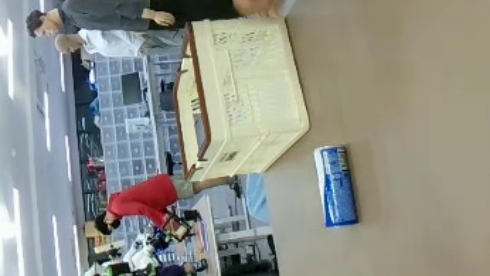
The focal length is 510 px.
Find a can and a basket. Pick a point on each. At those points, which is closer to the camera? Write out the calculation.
Can: at (332, 164), depth: about 80.7 cm
Basket: at (238, 94), depth: about 93.9 cm
Depths: 80.7 < 93.9
Closer: can
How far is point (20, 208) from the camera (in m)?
5.191
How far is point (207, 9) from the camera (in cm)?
321.3
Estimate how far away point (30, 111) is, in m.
5.633
